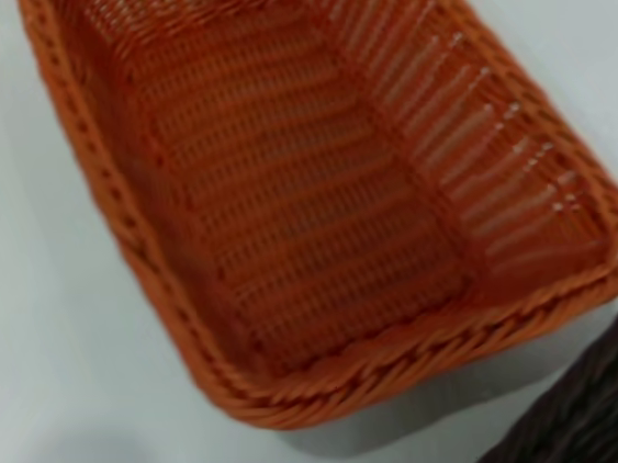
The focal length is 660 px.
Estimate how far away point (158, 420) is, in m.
0.313
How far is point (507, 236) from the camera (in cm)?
32.5
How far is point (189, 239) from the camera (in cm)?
33.4
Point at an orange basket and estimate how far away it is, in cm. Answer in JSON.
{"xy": [346, 198], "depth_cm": 35.6}
